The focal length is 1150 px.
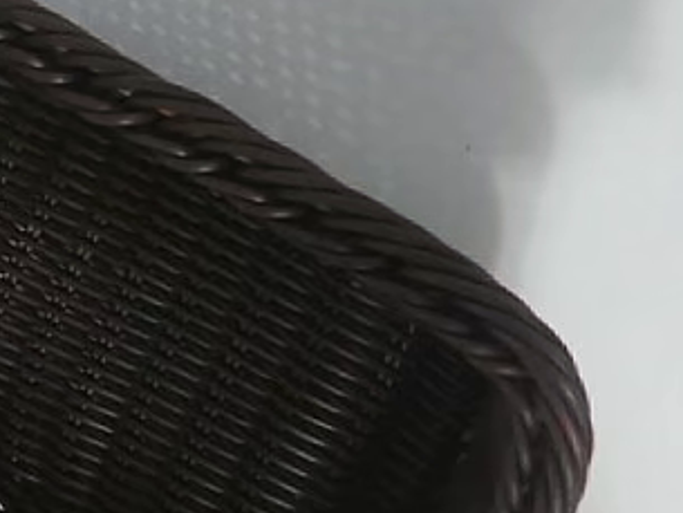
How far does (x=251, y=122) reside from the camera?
36.2 cm

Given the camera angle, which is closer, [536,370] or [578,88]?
[536,370]

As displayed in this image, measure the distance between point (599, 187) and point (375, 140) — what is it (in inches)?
2.67

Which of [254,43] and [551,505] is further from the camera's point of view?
[254,43]

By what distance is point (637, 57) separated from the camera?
1.084 feet

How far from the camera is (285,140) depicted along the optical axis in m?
0.357

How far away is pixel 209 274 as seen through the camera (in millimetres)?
354

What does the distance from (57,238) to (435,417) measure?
0.135 metres

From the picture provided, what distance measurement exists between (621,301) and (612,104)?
0.056 meters

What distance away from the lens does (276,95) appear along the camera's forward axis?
1.179ft

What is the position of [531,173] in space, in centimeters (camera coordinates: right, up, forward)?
(5.5, 2.4, 33.5)

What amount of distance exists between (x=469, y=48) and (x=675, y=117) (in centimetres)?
6.3

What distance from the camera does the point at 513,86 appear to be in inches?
13.34

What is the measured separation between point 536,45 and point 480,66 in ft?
0.056

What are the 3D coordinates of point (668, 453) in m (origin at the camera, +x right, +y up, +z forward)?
(0.091, -0.055, 0.317)

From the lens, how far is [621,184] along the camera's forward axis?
0.328 metres

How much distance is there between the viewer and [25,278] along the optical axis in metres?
0.376

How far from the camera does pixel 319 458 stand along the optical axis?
1.126ft

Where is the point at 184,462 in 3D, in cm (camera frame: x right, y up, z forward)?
(-4.9, -6.4, 35.6)

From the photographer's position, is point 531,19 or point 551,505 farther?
point 531,19
